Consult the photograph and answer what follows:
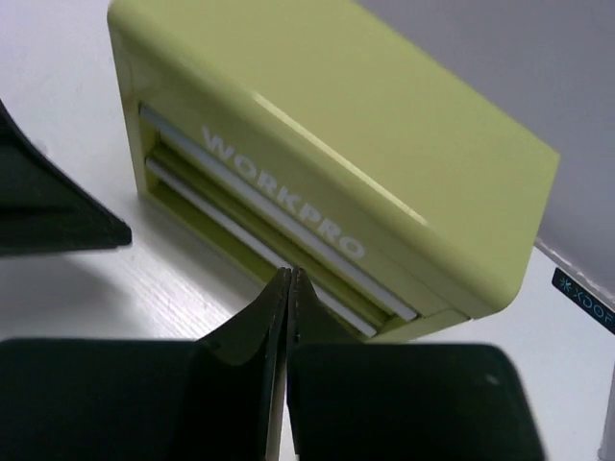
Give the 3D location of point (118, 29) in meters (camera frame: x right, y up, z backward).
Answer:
(-0.106, 0.116, -0.209)

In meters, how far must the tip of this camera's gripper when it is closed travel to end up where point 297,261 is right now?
0.158

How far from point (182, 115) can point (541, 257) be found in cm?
50.1

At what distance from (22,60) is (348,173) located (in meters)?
0.417

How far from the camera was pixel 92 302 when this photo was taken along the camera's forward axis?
32.5 cm

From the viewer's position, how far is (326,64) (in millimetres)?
231

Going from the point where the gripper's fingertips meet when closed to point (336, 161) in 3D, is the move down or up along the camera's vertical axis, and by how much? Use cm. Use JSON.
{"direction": "up", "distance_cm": 5.7}

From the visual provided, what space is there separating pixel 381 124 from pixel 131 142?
205mm

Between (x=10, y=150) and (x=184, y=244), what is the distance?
0.185 meters

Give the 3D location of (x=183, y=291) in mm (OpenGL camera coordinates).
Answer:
(-117, -52, -351)

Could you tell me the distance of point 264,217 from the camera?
0.983 ft

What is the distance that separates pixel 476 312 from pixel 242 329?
0.566ft

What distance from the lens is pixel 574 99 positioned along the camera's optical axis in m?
0.401

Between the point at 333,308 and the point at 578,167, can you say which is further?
the point at 578,167

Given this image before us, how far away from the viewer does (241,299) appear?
0.365 meters

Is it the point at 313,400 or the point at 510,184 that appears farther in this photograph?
the point at 510,184

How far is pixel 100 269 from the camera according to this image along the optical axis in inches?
13.28

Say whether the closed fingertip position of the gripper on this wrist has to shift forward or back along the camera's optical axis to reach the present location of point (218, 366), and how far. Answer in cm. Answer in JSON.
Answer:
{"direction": "back", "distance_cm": 10.8}

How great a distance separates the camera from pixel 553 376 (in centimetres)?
43.7

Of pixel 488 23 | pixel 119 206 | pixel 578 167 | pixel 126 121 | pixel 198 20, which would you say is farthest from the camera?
pixel 578 167

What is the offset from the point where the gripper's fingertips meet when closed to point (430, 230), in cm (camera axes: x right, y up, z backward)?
(7.2, 1.9, -5.2)

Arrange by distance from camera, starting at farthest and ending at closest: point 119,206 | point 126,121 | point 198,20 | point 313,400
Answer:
1. point 119,206
2. point 126,121
3. point 198,20
4. point 313,400

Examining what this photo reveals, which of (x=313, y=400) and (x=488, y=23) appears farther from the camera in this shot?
(x=488, y=23)

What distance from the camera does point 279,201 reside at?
0.246m

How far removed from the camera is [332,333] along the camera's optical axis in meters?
0.085

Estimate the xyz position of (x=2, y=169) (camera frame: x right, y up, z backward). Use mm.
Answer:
(-161, 35, -196)

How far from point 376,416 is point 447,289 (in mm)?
199
